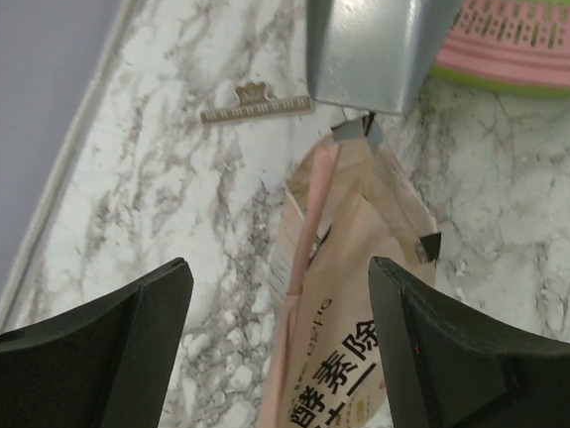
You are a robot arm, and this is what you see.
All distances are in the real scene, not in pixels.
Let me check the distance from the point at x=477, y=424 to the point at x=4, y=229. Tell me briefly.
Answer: I'd say 64 centimetres.
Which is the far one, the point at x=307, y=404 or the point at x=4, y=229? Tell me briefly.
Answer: Looks like the point at x=4, y=229.
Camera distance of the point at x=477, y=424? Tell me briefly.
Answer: Its depth is about 6 centimetres.
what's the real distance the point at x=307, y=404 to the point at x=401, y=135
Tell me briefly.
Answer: They're about 31 centimetres apart.
